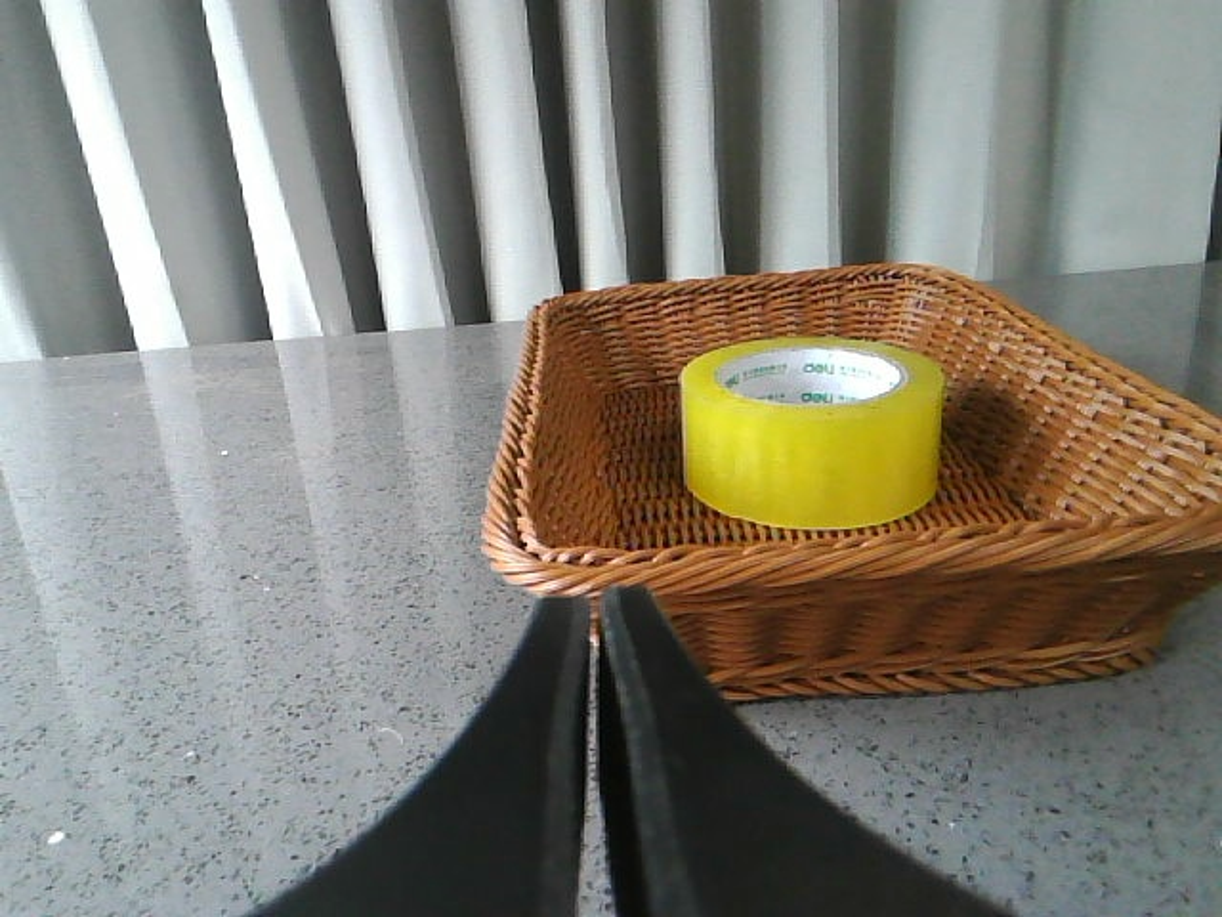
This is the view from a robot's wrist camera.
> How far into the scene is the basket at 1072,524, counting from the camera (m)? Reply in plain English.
The z-distance from the camera to the basket at 1072,524 is 0.265 meters.
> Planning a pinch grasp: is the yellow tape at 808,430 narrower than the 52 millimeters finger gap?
No
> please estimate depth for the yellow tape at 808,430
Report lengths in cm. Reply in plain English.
The camera is separated from the yellow tape at 808,430 by 36.2 centimeters.
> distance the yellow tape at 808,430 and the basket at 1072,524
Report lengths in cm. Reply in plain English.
In the real scene, the yellow tape at 808,430 and the basket at 1072,524 are separated by 11.4 centimeters, point to point.
